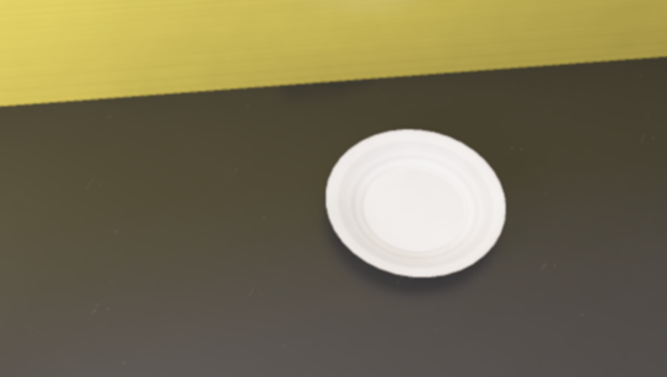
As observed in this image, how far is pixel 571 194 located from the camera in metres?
1.390

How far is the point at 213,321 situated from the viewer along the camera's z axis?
127.3 cm

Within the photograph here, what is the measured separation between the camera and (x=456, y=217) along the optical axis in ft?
4.457

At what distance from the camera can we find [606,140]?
4.717 feet

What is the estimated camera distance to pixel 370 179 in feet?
4.526

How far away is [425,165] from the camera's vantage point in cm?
139.5

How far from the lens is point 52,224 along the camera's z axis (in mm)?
1331

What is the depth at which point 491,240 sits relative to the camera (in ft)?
4.349

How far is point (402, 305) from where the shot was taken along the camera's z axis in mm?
1296
